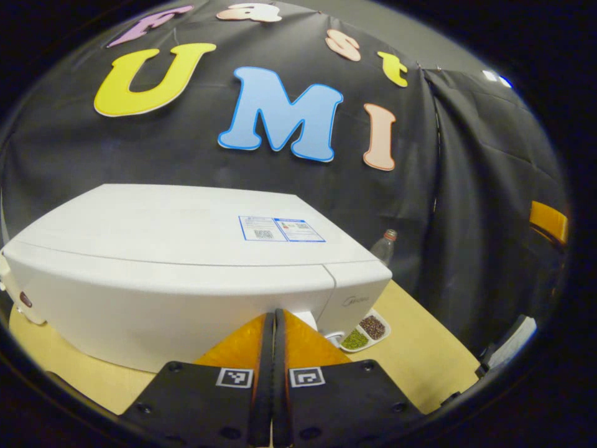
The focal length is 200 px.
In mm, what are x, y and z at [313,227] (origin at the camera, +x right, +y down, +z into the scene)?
(19, 5, 251)

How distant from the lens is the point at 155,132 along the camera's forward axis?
13.35 inches

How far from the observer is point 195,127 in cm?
38.7

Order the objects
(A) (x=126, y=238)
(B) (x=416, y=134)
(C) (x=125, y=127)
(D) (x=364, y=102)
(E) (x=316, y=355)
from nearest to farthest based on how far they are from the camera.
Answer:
(E) (x=316, y=355)
(A) (x=126, y=238)
(C) (x=125, y=127)
(D) (x=364, y=102)
(B) (x=416, y=134)

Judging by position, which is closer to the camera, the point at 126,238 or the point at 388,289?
the point at 126,238

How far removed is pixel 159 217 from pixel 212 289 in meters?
0.13

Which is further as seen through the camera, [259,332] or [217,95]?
[217,95]

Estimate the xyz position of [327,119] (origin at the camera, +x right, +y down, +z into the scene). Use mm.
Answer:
(100, -362, 529)

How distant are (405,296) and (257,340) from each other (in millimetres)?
633

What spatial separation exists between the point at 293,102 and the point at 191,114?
0.28 metres

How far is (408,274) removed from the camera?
0.82m

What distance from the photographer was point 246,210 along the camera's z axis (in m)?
0.26

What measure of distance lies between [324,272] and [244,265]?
0.220ft

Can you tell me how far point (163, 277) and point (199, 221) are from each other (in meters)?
0.10

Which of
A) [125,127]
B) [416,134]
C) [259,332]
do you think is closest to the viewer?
[259,332]

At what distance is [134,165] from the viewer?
0.34 meters

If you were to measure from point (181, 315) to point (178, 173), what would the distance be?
0.42m

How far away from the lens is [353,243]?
23.1 centimetres

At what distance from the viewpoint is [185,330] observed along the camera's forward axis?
0.12 m

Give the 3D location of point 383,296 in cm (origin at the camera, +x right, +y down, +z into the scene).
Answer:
(27.0, 24.7, 53.8)

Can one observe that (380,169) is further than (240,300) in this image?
Yes

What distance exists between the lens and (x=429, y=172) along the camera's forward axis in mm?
756

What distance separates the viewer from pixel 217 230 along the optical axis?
0.19 meters
